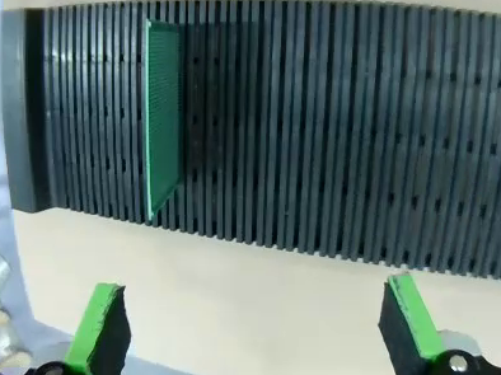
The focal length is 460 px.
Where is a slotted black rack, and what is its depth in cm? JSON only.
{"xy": [457, 141], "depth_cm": 27.6}
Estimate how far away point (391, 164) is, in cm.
29.3
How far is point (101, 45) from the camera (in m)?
0.337
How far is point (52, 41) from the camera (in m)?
0.351
